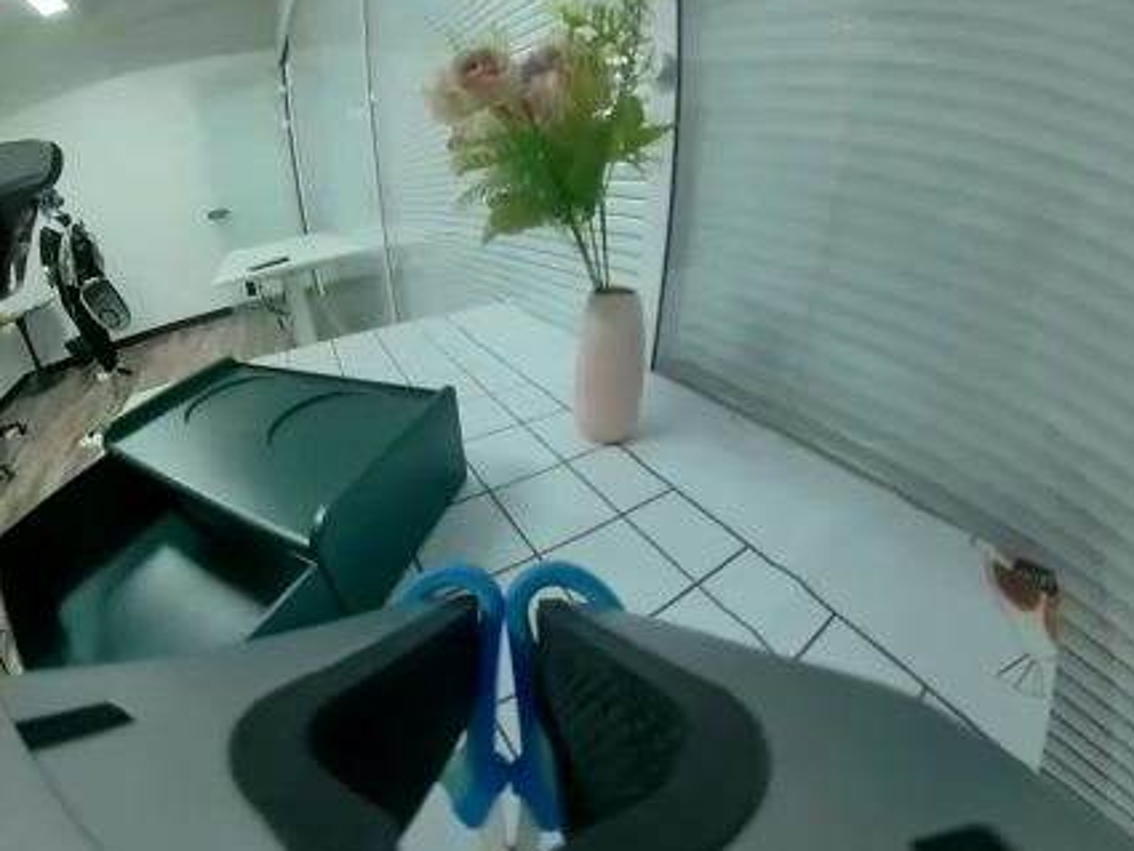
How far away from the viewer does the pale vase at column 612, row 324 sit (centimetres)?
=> That's 28.7 cm.
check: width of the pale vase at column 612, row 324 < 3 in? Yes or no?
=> yes
